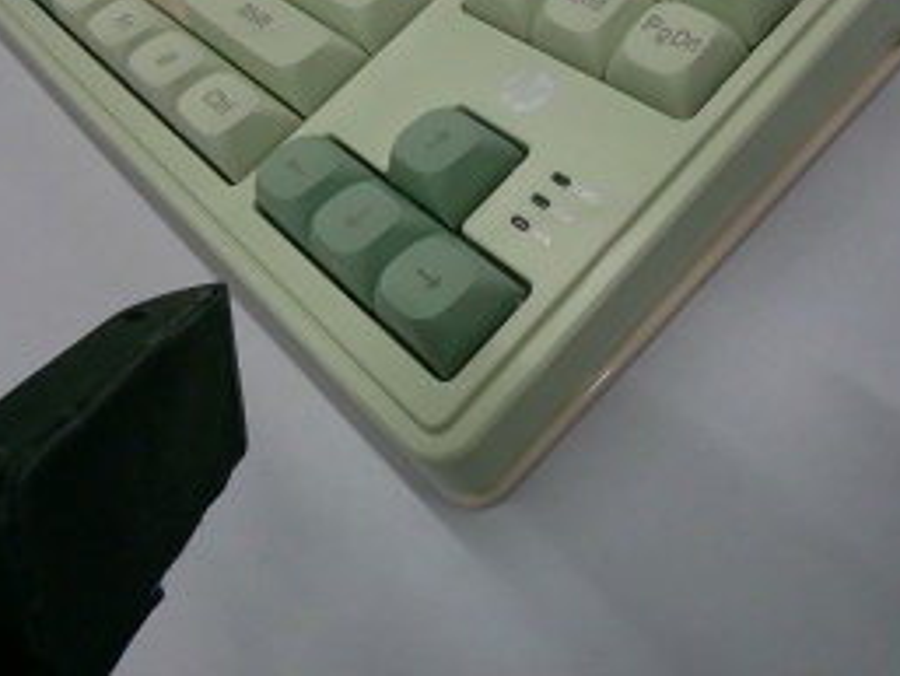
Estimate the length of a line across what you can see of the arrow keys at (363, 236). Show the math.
True size: about 1.6 cm
Edge pixels: (332, 271), (398, 198)
Size in pixels = sqrt((398 - 332)^2 + (271 - 198)^2) = 98 px
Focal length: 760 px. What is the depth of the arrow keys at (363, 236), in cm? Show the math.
Depth = focal length * true size / size in pixels = 760 * 1.6 / 98 = 12.4 cm
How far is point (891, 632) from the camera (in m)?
0.102
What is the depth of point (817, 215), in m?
0.138
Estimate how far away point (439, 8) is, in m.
0.154
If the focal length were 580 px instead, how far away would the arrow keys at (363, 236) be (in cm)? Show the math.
Depth = focal length * true size / size in pixels = 580 * 1.6 / 98 = 9.5 cm
